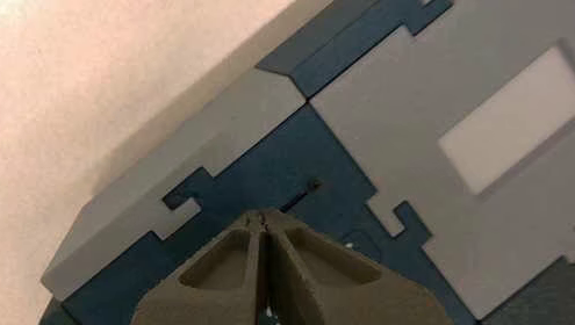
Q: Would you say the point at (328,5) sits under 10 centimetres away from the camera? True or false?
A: false
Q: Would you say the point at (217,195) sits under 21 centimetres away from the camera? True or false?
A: true
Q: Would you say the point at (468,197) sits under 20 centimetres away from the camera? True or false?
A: true
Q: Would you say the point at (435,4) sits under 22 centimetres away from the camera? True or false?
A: true
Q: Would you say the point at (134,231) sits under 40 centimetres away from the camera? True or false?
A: true
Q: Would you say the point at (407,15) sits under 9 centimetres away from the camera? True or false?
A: false
